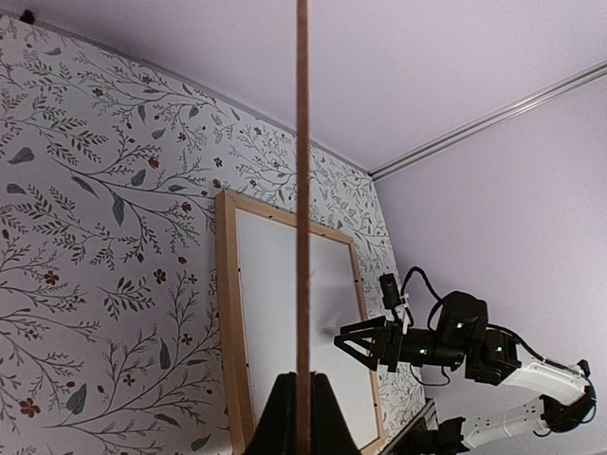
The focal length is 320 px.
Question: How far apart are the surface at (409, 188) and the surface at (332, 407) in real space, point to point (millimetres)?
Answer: 967 mm

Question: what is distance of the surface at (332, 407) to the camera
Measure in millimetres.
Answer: 72 mm

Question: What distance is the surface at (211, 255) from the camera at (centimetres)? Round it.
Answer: 42 cm

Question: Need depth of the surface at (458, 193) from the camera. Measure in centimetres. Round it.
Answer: 87 cm

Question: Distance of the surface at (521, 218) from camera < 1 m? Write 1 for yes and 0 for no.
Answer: 1

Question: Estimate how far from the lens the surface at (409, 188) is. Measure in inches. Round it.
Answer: 38 in

